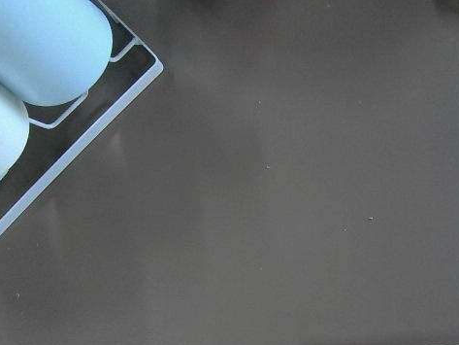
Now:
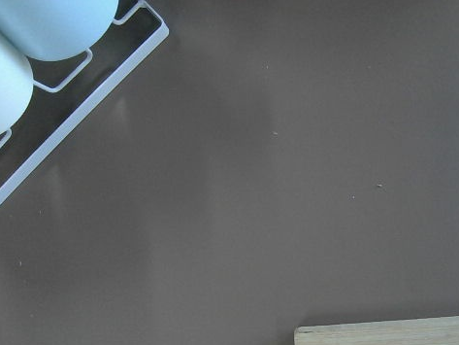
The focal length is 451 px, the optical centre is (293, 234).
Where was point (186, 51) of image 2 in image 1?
[181, 86]
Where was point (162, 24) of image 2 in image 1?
[156, 61]
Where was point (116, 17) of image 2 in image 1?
[112, 56]
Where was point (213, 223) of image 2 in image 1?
[207, 255]
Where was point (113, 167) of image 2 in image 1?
[109, 200]
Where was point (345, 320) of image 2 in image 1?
out of view
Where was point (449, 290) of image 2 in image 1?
[440, 321]
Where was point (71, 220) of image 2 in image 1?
[68, 252]
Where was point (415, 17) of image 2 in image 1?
[405, 52]
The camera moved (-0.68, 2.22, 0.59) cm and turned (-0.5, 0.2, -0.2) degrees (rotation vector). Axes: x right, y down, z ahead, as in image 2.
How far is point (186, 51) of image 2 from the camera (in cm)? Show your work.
Match in image 1: (181, 86)
Lens distortion: small
Corrected for the turn = (181, 86) rotated by (0.5, -0.2, 0.2) degrees = (180, 81)
Shift in y = 81 − 51 = 30 px
Pixels from centre = 81 − 234 = -153 px
Depth = (focal length × move down − pixels from centre × move ahead) ÷ shift = (451 × 2.22 − (-153) × 0.59) ÷ 30 = (1001.22 − (-90.27)) ÷ 30 = 1091.49 ÷ 30 = 36.4 cm
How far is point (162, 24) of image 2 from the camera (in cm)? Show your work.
Match in image 1: (156, 61)
Lens distortion: small
Corrected for the turn = (156, 61) rotated by (0.5, -0.2, 0.2) degrees = (154, 56)
Shift in y = 56 − 24 = 32 px
Pixels from centre = 56 − 234 = -178 px
Depth = (focal length × move down − pixels from centre × move ahead) ÷ shift = (451 × 2.22 − (-178) × 0.59) ÷ 32 = (1001.22 − (-105.02)) ÷ 32 = 1106.24 ÷ 32 = 34.6 cm
